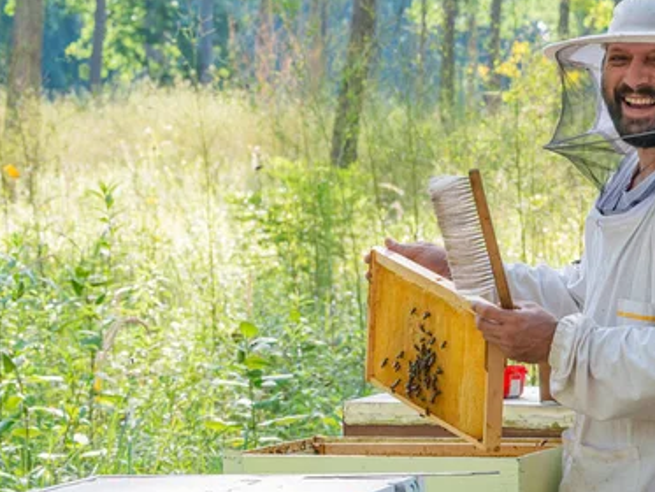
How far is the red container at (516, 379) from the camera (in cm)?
570.4
